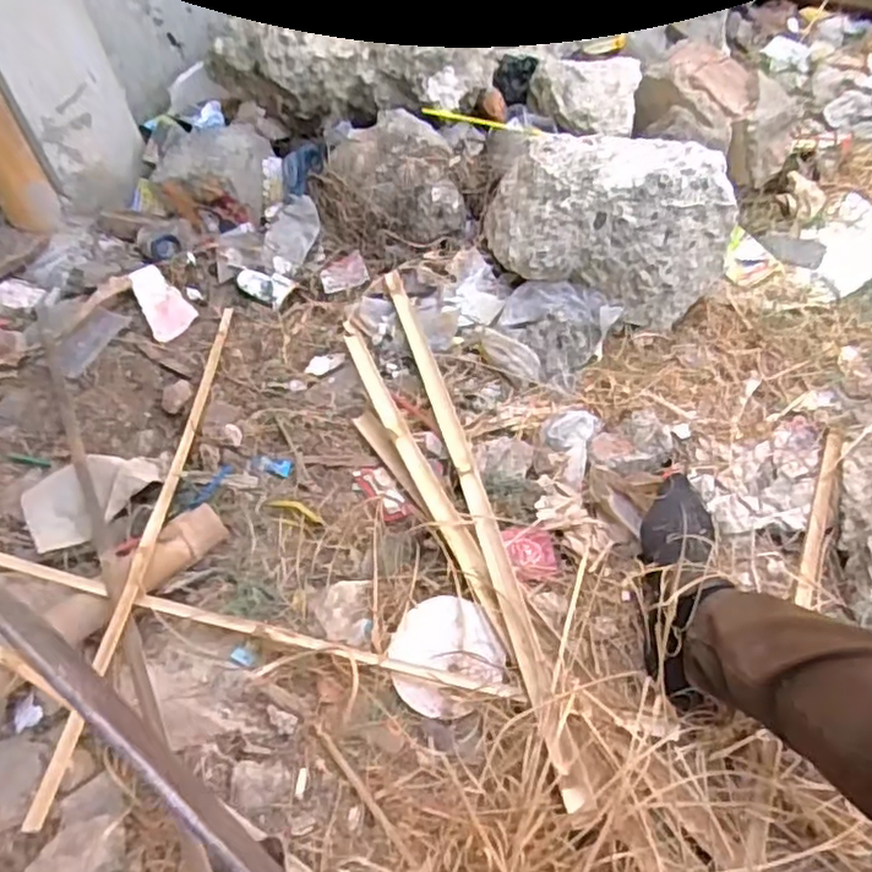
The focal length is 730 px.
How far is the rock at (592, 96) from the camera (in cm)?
125.4
